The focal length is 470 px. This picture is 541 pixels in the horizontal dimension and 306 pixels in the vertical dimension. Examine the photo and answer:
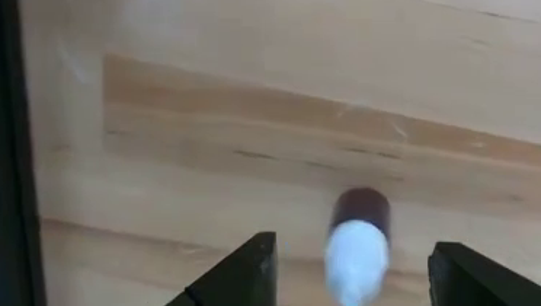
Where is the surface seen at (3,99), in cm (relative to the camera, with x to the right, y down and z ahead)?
(-9.1, -1.8, 17.1)

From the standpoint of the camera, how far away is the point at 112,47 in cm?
17.0

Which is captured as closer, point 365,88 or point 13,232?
point 365,88

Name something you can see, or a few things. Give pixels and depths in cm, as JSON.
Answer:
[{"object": "tiny food coloring bottle", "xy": [354, 245], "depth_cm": 14.1}]

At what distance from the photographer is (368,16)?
148mm

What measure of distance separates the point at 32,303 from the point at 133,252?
0.152 feet

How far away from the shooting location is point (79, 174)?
192 millimetres

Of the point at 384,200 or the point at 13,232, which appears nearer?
the point at 384,200

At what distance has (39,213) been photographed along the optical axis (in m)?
0.201

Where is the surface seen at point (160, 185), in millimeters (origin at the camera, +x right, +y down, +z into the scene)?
(-42, 13, 188)

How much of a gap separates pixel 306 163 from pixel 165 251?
0.242 feet

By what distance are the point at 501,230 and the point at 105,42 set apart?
0.515ft

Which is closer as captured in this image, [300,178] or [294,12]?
[294,12]

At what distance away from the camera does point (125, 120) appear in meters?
0.178

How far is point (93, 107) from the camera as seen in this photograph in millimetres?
180

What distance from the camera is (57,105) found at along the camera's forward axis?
0.593 ft

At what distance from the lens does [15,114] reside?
175 mm

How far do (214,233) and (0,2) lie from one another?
10.7cm
